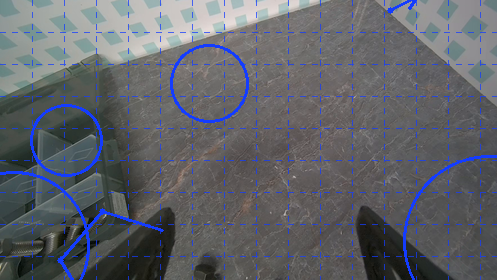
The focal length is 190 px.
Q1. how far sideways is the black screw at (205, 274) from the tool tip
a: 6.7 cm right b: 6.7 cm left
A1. b

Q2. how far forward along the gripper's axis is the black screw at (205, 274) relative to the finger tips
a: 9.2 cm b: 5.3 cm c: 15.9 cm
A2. b

